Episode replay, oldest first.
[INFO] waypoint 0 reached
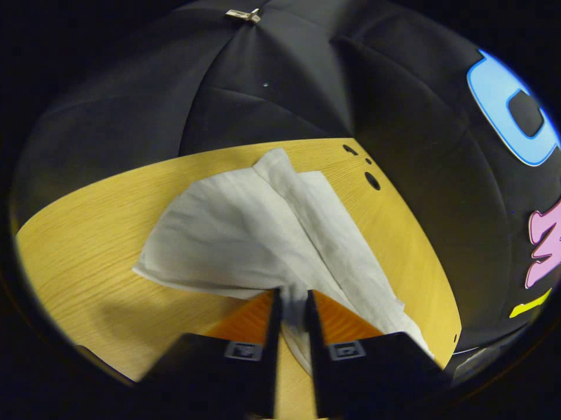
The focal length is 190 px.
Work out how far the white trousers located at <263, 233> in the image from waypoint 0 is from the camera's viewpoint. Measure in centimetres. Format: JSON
{"value_cm": 15.2}
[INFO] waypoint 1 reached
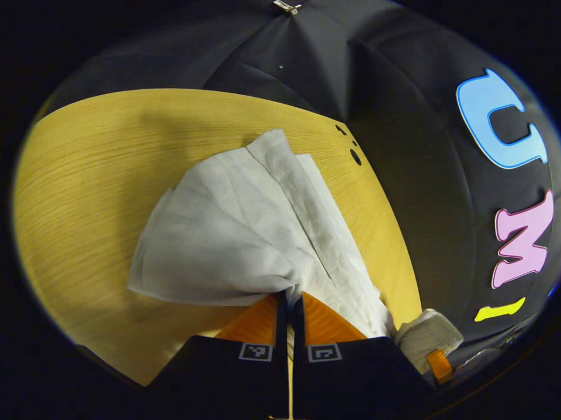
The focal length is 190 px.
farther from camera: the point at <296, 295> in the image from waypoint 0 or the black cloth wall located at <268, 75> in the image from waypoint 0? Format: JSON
{"value": "black cloth wall located at <268, 75> in the image from waypoint 0"}
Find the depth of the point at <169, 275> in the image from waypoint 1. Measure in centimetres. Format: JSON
{"value_cm": 9.4}
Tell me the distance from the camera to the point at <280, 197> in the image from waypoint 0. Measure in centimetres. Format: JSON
{"value_cm": 19.0}
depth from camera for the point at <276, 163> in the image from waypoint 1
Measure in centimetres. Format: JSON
{"value_cm": 18.9}
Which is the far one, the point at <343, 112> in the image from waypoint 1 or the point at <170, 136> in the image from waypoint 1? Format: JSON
{"value": "point at <343, 112> in the image from waypoint 1"}
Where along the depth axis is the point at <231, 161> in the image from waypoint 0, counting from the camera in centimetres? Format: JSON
{"value_cm": 18.1}
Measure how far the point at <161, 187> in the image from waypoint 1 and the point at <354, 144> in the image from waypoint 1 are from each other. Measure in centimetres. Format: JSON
{"value_cm": 54.5}
